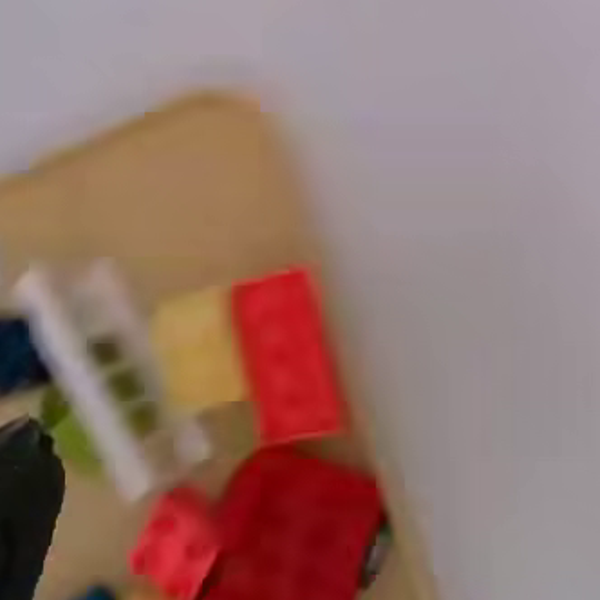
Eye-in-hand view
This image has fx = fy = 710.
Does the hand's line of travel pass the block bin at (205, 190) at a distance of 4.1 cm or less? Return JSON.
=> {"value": false}
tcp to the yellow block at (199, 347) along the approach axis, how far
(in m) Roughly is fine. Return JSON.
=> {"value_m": 0.15}
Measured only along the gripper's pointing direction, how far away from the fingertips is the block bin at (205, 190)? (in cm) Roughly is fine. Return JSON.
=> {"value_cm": 20}
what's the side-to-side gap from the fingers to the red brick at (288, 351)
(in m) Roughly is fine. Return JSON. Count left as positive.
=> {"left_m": 0.04}
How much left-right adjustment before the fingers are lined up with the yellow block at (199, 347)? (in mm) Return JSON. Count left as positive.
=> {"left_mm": 75}
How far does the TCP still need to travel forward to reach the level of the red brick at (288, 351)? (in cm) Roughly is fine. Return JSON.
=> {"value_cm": 15}
